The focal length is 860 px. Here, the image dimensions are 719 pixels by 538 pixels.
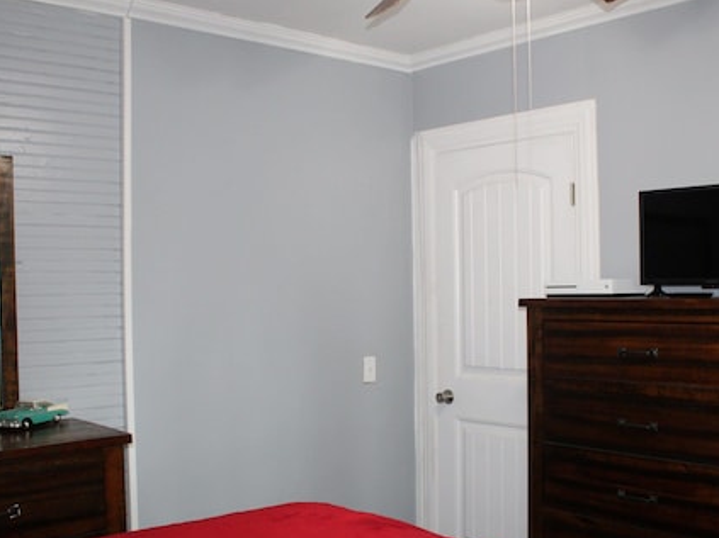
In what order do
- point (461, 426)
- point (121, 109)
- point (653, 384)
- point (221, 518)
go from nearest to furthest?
point (221, 518), point (653, 384), point (121, 109), point (461, 426)

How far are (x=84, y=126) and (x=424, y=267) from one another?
168cm

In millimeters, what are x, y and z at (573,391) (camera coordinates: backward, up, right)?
(-2904, -416, 728)

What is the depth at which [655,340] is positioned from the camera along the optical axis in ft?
8.80

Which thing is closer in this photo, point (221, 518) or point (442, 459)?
point (221, 518)

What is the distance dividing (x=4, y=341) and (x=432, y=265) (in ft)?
6.28

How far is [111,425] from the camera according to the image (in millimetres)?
3158

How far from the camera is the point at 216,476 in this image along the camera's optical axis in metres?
3.43

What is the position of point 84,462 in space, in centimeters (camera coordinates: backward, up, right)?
(-265, -60, -85)

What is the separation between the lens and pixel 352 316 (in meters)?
3.88

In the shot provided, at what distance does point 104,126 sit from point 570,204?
1834mm

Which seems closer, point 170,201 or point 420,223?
point 170,201

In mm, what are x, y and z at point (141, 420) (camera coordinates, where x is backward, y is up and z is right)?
(-3220, -567, -814)

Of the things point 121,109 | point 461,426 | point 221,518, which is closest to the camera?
point 221,518

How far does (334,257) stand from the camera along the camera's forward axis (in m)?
3.84

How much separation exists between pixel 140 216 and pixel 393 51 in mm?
1464

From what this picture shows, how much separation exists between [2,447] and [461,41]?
2492 millimetres

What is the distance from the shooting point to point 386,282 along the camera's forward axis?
402cm

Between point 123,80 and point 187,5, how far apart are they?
0.38 m

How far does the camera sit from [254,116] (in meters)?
3.59

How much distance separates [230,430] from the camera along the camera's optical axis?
3.47 metres

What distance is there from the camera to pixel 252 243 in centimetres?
357

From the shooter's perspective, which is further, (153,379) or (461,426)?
(461,426)
